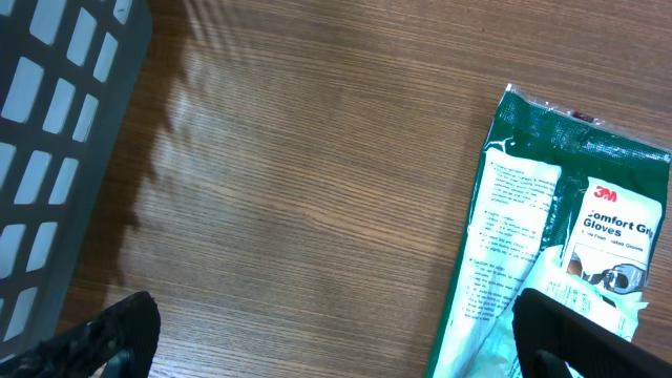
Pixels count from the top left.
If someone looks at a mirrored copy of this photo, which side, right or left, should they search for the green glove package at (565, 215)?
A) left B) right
A

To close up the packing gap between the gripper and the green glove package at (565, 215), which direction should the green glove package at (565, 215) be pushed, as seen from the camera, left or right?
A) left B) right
A

